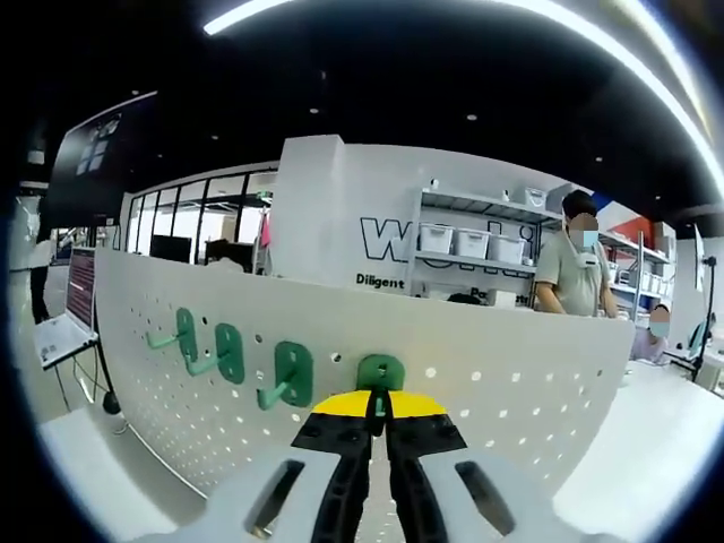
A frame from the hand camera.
Would the point at (x=423, y=246) be more than 4.1 metres from the camera in this shot? no
Could you tell me how far apart the point at (x=203, y=243) and the point at (x=519, y=268) really are, in m? My estimate is 4.81 metres.
How big is the depth gap between the point at (x=334, y=162) and the point at (x=519, y=268), in m? 0.51 metres more distance.
Need the closer of the point at (x=522, y=380) and the point at (x=203, y=243) to the camera. The point at (x=522, y=380), it seems.
How far is the point at (x=434, y=306) to the point at (x=522, y=380), in m? Roughly 0.07 metres in a straight line.
How far apart, point to point, are the point at (x=334, y=162) and the point at (x=423, y=246), in m? I'd say 1.46 metres.
